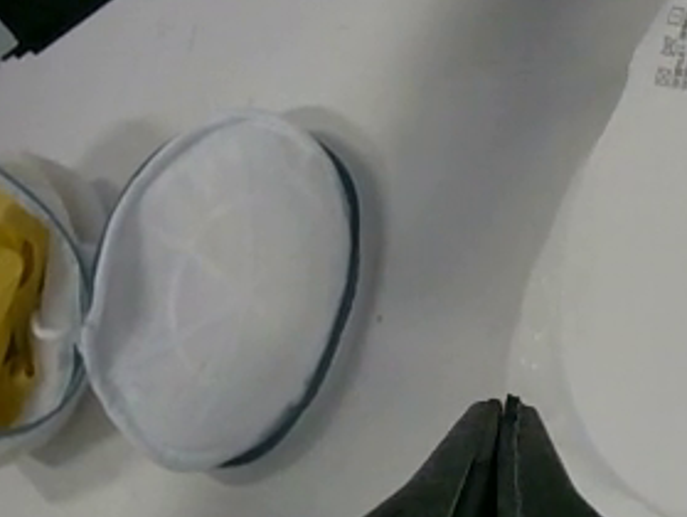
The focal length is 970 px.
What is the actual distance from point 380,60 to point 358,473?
180mm

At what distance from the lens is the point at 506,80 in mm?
374

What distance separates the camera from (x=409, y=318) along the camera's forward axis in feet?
1.26

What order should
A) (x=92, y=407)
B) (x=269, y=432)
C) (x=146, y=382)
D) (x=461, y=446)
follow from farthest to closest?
(x=92, y=407)
(x=146, y=382)
(x=269, y=432)
(x=461, y=446)

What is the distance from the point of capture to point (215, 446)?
43.2cm

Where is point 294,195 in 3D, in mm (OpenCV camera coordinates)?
(-20, -27, 437)

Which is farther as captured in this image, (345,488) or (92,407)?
(92,407)

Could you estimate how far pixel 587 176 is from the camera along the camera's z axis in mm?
292

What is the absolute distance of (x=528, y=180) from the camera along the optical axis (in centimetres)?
35.2

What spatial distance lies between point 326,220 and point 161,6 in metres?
0.26

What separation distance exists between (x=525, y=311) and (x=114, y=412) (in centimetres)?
22.3

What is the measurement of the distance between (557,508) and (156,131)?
1.657 ft

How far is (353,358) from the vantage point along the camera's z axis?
0.40m

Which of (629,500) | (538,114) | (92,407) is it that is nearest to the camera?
(629,500)

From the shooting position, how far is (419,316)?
0.38 m

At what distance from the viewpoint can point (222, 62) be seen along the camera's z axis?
0.54 m

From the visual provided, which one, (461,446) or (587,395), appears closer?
(461,446)

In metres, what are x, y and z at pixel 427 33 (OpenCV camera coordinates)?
(0.036, -0.095, 0.418)

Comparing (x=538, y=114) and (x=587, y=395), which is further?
(x=538, y=114)

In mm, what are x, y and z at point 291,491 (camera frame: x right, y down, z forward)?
(-21, 97, 412)

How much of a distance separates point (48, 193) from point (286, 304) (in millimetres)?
186

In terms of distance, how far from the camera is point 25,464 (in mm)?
604
